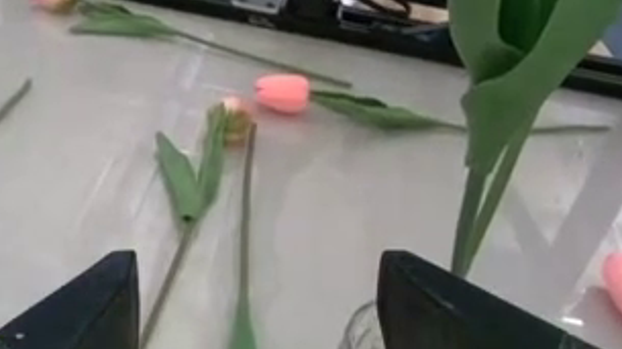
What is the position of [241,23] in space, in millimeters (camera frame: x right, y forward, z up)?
(-73, 685, 157)

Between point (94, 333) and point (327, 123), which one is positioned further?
point (327, 123)

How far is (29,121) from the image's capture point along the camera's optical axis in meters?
0.456

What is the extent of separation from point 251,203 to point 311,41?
291mm

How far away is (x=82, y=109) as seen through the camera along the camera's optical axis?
485mm

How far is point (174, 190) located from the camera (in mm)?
418

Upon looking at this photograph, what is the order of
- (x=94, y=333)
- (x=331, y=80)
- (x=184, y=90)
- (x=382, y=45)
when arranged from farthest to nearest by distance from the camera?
(x=382, y=45) → (x=331, y=80) → (x=184, y=90) → (x=94, y=333)

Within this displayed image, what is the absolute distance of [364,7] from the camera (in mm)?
724

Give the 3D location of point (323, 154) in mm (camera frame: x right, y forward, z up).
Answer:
(7, 508, 15)

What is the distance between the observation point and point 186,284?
14.22 inches

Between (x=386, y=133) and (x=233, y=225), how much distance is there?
19.2cm

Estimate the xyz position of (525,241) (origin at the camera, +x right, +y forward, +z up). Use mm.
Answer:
(141, 474, -45)

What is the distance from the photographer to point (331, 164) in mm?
499

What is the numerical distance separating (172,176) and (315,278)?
116 millimetres

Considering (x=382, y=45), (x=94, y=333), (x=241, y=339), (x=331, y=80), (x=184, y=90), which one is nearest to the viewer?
(x=94, y=333)

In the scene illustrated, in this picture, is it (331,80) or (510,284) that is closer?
(510,284)

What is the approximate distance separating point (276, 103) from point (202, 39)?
138 millimetres

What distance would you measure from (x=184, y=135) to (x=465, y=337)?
1.392 ft

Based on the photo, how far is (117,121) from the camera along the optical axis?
1.582 feet

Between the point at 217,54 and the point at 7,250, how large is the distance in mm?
317

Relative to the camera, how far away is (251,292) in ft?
1.213

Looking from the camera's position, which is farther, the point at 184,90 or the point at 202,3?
the point at 202,3

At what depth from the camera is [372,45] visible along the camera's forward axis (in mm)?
698
